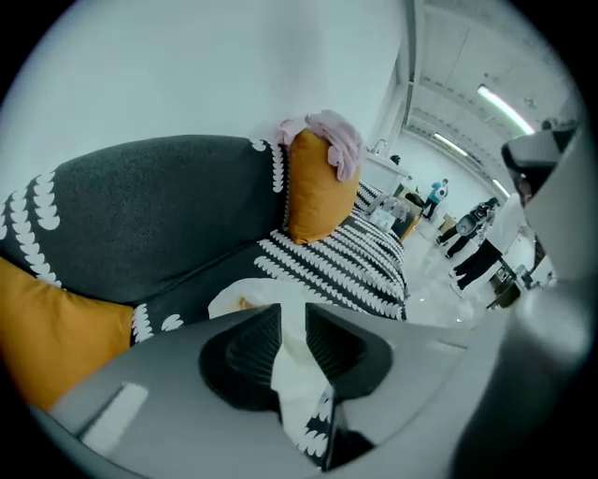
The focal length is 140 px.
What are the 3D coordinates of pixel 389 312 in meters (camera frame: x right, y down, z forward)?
(0.258, 0.209, 0.328)

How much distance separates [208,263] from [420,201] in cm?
335.2

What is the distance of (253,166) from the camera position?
33.2 centimetres

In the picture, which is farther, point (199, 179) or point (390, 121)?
point (390, 121)

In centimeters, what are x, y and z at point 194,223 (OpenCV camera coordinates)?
(-22.0, -3.4, 26.2)

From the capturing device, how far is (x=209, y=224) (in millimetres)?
294

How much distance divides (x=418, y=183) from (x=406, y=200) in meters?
2.961

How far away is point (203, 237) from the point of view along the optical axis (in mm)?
291

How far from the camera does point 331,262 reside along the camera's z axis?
440 millimetres

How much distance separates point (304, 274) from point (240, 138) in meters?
0.396

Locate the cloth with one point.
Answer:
(297, 360)

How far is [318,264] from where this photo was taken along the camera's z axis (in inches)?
16.66

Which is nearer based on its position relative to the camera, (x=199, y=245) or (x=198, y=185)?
(x=198, y=185)

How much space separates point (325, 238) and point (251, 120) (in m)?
0.464

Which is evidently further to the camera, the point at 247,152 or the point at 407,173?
the point at 407,173

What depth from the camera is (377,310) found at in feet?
1.118

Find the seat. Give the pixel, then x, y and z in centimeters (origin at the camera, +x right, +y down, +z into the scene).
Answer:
(346,258), at (16.7, 6.8, 46.5)

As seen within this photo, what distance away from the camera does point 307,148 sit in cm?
34.0

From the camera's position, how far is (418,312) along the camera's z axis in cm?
85.1
